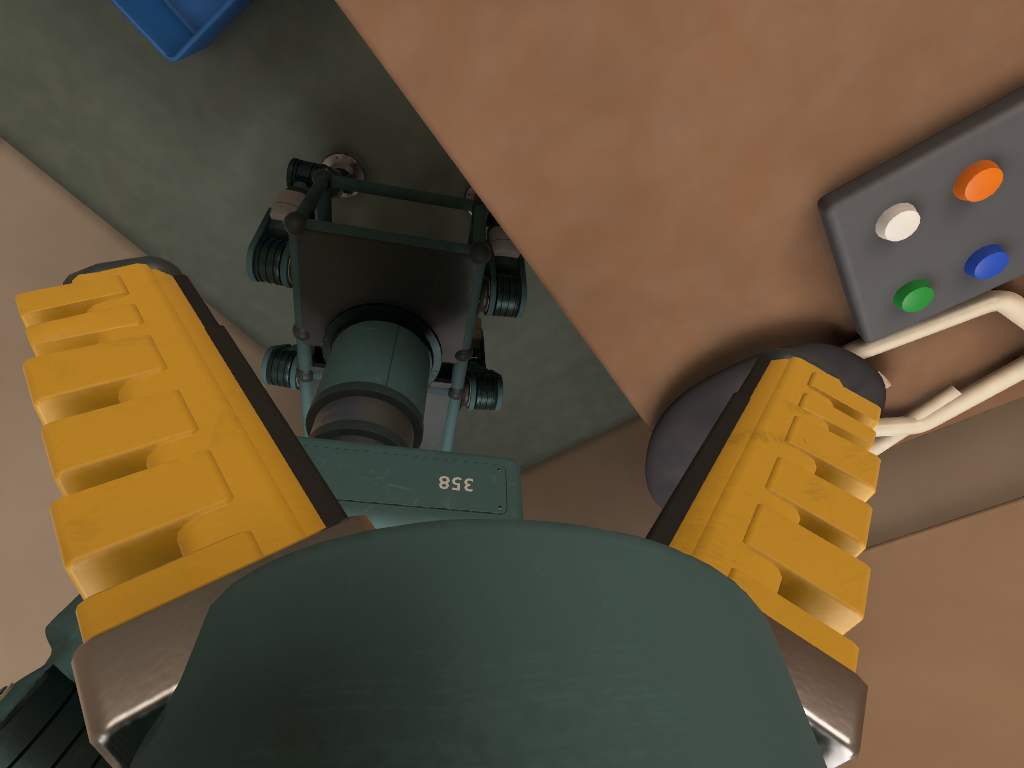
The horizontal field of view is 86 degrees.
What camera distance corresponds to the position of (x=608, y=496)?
1599mm

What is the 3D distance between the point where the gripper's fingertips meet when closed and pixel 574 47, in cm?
38.2

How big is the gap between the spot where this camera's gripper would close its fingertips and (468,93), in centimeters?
37.7

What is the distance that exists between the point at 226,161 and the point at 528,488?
48.75 inches

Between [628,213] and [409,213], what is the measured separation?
2.931 ft

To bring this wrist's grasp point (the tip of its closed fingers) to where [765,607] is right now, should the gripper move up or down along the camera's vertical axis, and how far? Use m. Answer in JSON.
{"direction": "down", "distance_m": 0.031}

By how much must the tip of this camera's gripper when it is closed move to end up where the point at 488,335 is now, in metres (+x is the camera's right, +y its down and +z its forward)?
(-0.059, -0.130, 1.394)

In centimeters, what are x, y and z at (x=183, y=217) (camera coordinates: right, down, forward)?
(-76.0, -38.5, 126.4)

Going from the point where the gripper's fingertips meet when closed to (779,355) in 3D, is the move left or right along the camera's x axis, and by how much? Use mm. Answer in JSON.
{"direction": "right", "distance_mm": 61}

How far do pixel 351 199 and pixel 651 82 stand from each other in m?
0.97

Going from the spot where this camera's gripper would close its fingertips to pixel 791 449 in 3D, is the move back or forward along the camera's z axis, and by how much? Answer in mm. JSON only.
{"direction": "back", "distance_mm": 29}

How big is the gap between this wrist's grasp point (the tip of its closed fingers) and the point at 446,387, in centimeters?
87.2

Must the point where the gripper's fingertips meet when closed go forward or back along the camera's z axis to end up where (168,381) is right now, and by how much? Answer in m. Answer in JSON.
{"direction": "back", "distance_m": 0.044}

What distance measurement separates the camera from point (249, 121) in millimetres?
1137

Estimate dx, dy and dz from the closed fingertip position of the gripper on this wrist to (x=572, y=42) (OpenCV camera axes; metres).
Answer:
(0.051, -0.248, 0.285)

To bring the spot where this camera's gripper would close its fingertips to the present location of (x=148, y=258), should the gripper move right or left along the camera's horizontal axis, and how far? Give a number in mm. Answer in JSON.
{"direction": "left", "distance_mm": 58}

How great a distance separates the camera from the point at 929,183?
1.491 ft

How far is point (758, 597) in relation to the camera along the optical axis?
0.216 feet

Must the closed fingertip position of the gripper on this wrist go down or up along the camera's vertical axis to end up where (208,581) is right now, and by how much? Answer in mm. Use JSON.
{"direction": "down", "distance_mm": 24}

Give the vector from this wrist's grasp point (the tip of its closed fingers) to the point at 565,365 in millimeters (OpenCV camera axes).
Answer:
(162, -50, 1474)
